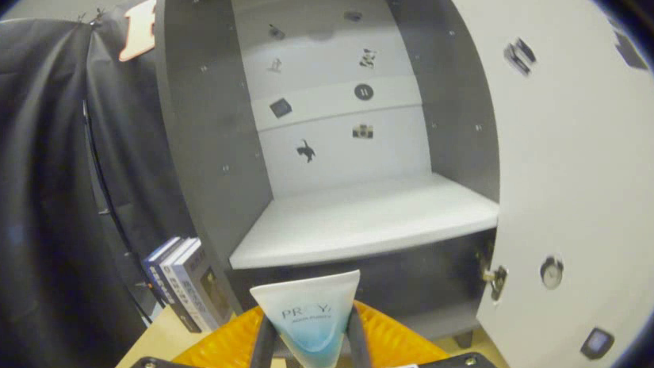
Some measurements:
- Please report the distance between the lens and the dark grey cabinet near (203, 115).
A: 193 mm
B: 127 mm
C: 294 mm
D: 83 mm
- C
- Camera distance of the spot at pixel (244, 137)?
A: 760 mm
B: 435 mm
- B
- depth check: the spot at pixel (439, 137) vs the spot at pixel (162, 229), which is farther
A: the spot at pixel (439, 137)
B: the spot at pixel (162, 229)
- B
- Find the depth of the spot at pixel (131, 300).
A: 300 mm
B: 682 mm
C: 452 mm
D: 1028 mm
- B
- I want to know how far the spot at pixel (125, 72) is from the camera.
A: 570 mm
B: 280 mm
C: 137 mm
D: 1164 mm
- A
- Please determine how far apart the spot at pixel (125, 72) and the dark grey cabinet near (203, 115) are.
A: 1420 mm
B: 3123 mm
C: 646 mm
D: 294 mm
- C
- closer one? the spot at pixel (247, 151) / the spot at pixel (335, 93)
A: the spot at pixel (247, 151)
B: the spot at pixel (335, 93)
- A
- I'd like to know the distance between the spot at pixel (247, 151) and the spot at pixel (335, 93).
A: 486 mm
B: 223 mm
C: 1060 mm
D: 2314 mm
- B
